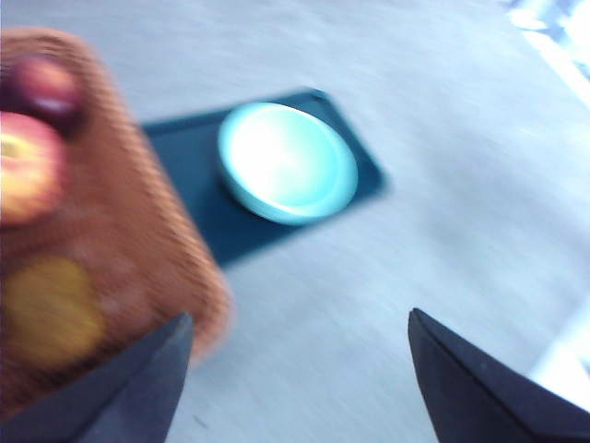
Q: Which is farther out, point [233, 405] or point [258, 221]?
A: point [258, 221]
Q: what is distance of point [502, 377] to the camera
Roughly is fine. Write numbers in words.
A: eight centimetres
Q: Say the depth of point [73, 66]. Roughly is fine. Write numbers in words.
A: thirty-four centimetres
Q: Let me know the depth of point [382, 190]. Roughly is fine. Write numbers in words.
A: forty-nine centimetres
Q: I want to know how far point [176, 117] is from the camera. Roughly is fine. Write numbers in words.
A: forty-three centimetres
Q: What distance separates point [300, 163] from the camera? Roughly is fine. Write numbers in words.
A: forty-four centimetres
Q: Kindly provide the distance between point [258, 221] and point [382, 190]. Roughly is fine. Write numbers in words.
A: sixteen centimetres
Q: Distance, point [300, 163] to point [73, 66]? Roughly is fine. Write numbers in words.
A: twenty-two centimetres
